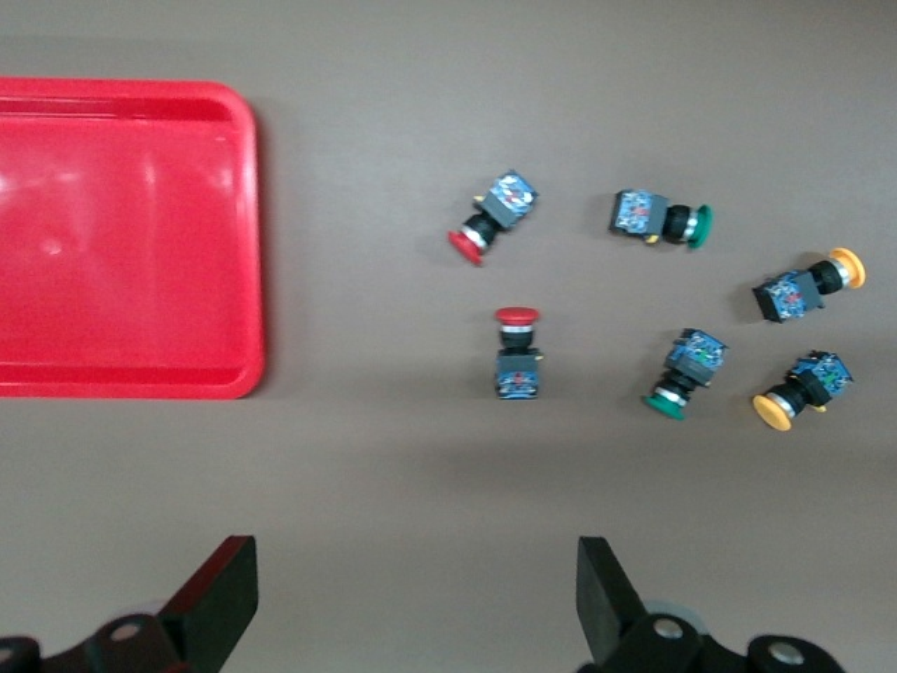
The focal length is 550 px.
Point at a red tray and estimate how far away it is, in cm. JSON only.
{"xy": [126, 239], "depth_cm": 47.7}
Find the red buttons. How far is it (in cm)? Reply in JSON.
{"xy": [495, 219], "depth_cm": 45.0}
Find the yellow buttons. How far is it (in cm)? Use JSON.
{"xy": [802, 292], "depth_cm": 46.5}
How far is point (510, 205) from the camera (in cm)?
45.0
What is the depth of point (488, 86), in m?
0.461
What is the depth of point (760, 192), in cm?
47.5
